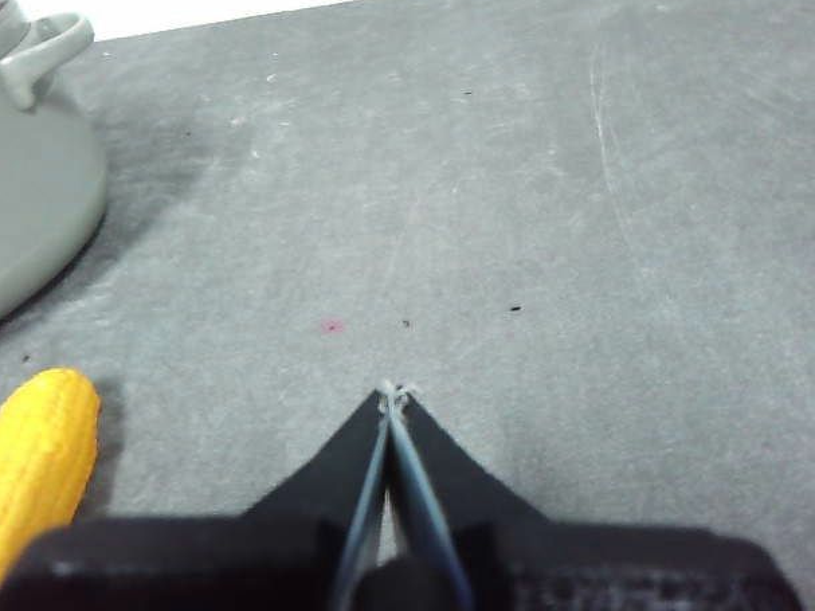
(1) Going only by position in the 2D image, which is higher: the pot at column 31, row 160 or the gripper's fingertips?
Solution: the pot at column 31, row 160
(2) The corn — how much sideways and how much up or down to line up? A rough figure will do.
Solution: 13 cm to the left / 7 cm down
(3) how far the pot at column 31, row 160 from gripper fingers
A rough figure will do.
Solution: about 27 cm
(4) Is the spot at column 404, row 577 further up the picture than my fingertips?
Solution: no
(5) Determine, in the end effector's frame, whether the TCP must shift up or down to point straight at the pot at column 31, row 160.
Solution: up
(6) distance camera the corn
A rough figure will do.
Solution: about 21 cm
